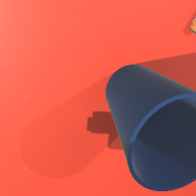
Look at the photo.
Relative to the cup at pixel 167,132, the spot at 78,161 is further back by 5.0 cm.
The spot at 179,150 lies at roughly 23.7 cm from the camera.
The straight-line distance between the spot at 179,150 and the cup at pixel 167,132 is 2.5 cm.
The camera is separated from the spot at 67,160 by 30.5 cm.
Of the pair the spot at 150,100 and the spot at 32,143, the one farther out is the spot at 32,143.
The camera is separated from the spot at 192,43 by 28.7 cm.
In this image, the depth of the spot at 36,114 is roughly 27.8 cm.
